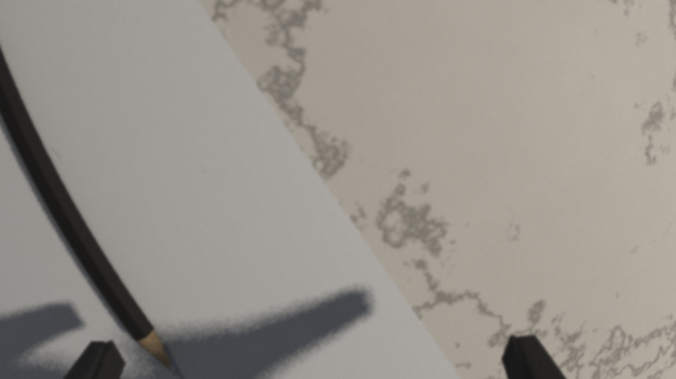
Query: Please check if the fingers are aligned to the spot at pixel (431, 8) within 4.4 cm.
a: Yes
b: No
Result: b
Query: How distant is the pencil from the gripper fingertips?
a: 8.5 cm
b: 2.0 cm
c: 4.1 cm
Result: a
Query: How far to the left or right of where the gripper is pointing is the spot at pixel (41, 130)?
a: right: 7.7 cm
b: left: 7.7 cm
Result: b
